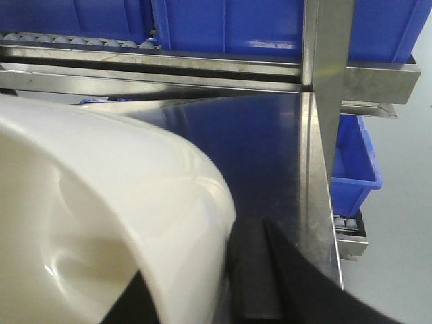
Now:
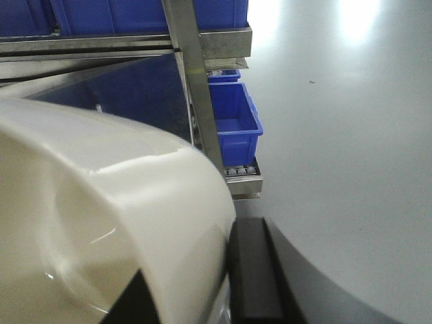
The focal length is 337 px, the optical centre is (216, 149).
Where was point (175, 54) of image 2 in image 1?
[303, 95]
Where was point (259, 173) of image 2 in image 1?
[363, 233]
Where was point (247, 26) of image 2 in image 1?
[412, 63]
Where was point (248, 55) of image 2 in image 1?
[404, 102]
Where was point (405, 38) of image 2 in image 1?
out of view
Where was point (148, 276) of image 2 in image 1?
on the gripper
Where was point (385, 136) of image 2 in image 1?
out of view
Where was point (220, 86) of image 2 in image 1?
hidden
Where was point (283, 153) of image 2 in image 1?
[389, 199]
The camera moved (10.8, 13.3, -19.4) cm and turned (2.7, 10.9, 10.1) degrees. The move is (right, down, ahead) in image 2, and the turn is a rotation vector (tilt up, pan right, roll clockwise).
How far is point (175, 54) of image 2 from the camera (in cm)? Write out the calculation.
Match in image 1: (303, 95)
Lens distortion: small
Without the rotation = (303, 95) rotated by (-2.7, -10.9, -10.1) degrees = (228, 104)
Parallax in x = 228 - 175 = 53 px
Pixels from centre = 228 - 216 = 12 px
Depth = (focal length × move right - pixels from centre × move ahead) / parallax = (337 × 10.8 - 12 × (-19.4)) / 53 = (3639.6 - (-232.8)) / 53 = 3872.4 / 53 = 73.1 cm
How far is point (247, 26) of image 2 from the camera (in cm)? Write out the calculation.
Match in image 1: (412, 63)
Lens distortion: small
Without the rotation = (412, 63) rotated by (-2.7, -10.9, -10.1) degrees = (318, 61)
Parallax in x = 318 - 247 = 71 px
Pixels from centre = 318 - 216 = 102 px
Depth = (focal length × move right - pixels from centre × move ahead) / parallax = (337 × 10.8 - 102 × (-19.4)) / 71 = (3639.6 - (-1978.8)) / 71 = 5618.4 / 71 = 79.1 cm
